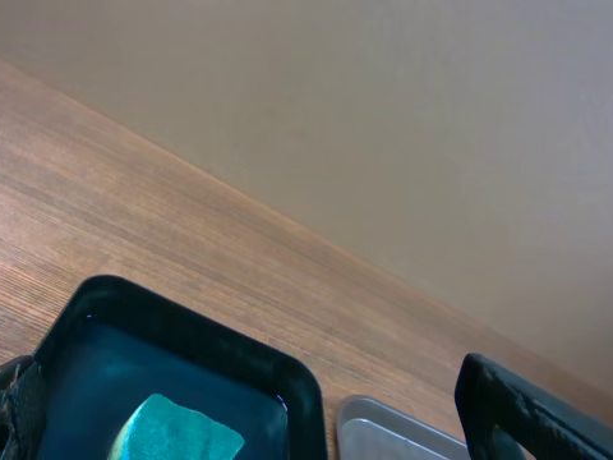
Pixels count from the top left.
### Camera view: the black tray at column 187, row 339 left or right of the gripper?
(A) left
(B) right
A

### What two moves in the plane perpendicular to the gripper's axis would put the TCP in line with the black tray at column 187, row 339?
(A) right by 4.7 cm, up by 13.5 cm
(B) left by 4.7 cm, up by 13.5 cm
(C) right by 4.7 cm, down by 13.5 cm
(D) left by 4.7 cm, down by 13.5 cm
D

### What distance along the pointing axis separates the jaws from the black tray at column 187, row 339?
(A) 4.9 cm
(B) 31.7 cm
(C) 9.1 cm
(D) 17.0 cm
D

